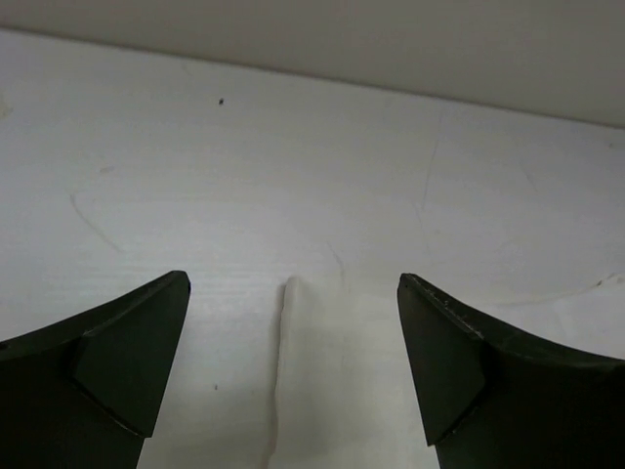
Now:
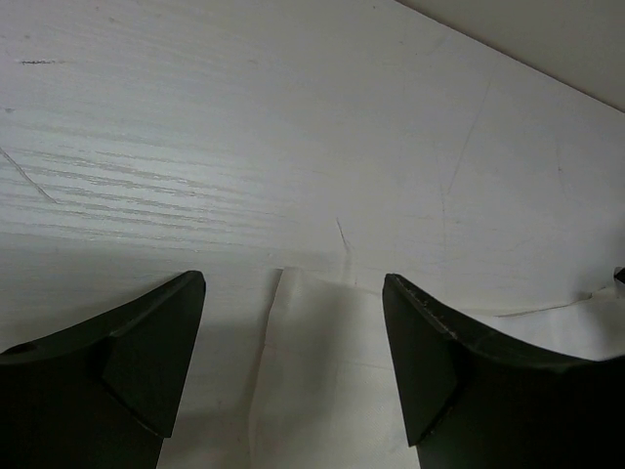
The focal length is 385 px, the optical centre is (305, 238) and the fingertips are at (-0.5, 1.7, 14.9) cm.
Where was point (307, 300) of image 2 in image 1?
[312, 305]
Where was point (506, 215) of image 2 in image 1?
[483, 222]
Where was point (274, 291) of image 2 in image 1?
[282, 302]
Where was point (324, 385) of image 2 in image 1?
[336, 375]
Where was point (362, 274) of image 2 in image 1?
[357, 282]
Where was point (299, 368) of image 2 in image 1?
[311, 362]
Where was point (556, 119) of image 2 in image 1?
[514, 140]
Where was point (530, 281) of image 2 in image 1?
[524, 275]
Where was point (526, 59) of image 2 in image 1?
[478, 99]
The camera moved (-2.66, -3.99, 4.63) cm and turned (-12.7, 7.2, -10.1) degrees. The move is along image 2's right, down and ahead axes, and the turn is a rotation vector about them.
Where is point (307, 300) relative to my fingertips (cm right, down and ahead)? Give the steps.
Same point in image 1: (312, 305)
Lens distortion: small
Corrected for the turn = (312, 305) rotated by (12.7, -7.2, 10.1) degrees = (259, 215)
Shift in y = 215 - 300 = -85 px
Pixels from centre = 215 - 238 = -23 px
Depth = (focal length * move down - pixels from centre * move ahead) / shift = (385 * (-3.99) - (-23) * 4.63) / (-85) = (-1536.15 - (-106.49)) / (-85) = -1429.66 / (-85) = 16.8 cm
Right of the camera = (x - centre x) * depth / focal length = (307 - 305) * 16.8 / 385 = 0.1 cm
Down from the camera = (y - centre y) * depth / focal length = (300 - 238) * 16.8 / 385 = 2.7 cm
From the fingertips = (right, down, depth) - fingertips = (0.1, 2.7, 16.8) - (-0.5, 1.7, 14.9) = (0.6, 1.0, 1.9) cm
Between the fingers? no
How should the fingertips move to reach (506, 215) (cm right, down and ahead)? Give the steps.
Same point in image 1: (483, 222)
Lens distortion: small
Corrected for the turn = (483, 222) rotated by (12.7, -7.2, 10.1) degrees = (438, 165)
Shift in x = 438 - 506 = -68 px
Pixels from centre = 438 - 305 = 133 px
Depth = (focal length * move right - pixels from centre * move ahead) / shift = (385 * (-2.66) - 133 * 4.63) / (-68) = (-1024.1 - 615.79) / (-68) = -1639.89 / (-68) = 24.1 cm
Right of the camera = (x - centre x) * depth / focal length = (506 - 305) * 24.1 / 385 = 12.6 cm
Down from the camera = (y - centre y) * depth / focal length = (215 - 238) * 24.1 / 385 = -1.4 cm
From the fingertips = (right, down, depth) - fingertips = (12.6, -1.4, 24.1) - (-0.5, 1.7, 14.9) = (13.1, -3.1, 9.2) cm
Between the fingers? no
